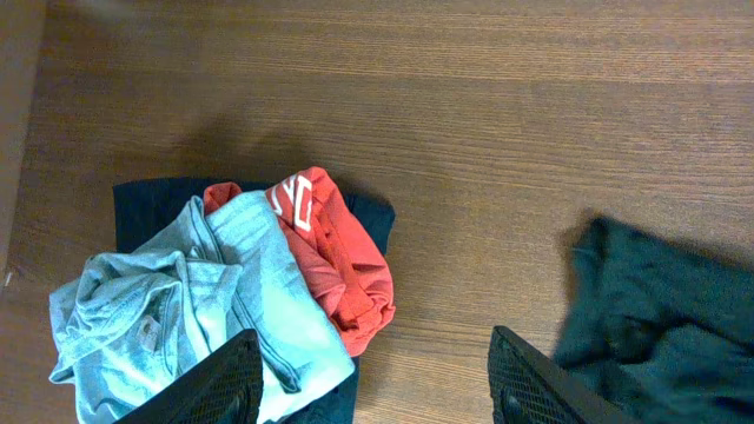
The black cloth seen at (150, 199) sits 365 millimeters from the gripper's fingertips.
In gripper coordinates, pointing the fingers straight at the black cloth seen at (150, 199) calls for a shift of 227 millimeters left and 83 millimeters down.
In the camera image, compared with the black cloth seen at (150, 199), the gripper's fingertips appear lower.
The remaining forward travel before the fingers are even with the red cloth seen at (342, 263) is 205 millimeters.
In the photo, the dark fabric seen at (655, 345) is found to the right of the gripper.
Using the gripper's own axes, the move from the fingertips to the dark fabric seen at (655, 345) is 240 millimeters right, 175 millimeters down and 173 millimeters forward.
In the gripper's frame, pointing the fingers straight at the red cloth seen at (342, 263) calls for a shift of 30 millimeters left and 111 millimeters down.
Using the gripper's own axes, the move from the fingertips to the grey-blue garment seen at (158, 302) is 159 millimeters left, 107 millimeters down and 148 millimeters forward.
